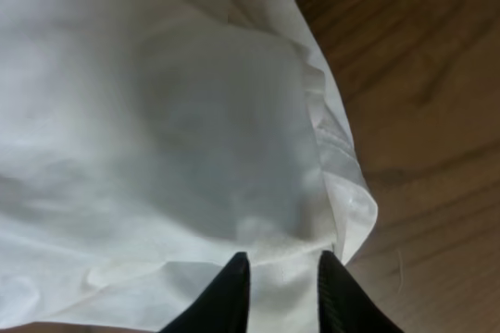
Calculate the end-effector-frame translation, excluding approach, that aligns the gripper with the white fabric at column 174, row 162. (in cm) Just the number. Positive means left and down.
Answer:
4.9, -1.6
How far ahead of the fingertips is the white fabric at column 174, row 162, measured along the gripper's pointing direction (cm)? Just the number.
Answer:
5.1
